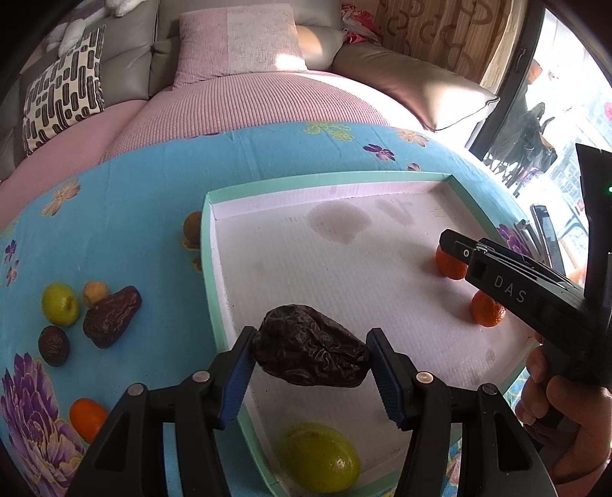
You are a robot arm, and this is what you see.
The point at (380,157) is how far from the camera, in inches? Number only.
11.4
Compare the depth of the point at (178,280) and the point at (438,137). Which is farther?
point at (438,137)
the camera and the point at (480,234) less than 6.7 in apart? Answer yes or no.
no
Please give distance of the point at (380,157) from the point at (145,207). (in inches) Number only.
11.7
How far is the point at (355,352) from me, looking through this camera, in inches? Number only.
3.8
